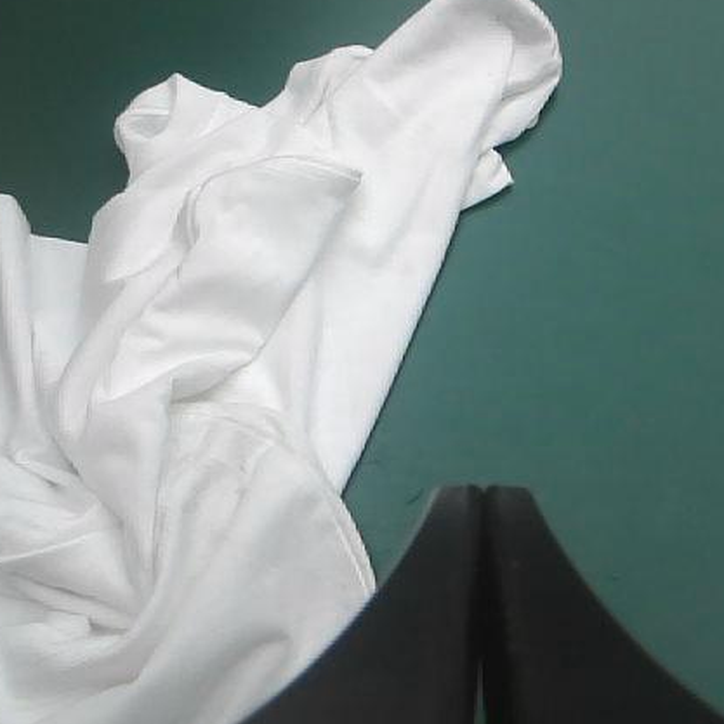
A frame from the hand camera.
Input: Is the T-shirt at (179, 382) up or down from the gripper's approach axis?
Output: down
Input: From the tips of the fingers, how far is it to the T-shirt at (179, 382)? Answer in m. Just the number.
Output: 0.272
